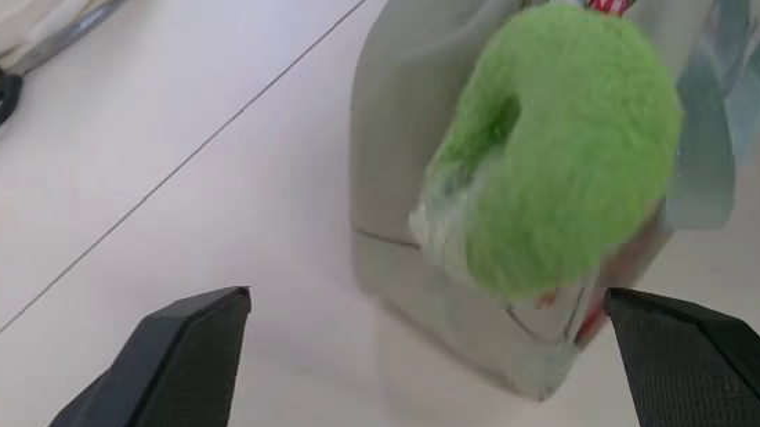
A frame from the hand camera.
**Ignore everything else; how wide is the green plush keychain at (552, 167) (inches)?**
Probably around 1.4 inches.

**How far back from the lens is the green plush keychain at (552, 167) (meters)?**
Estimated at 0.075 meters.

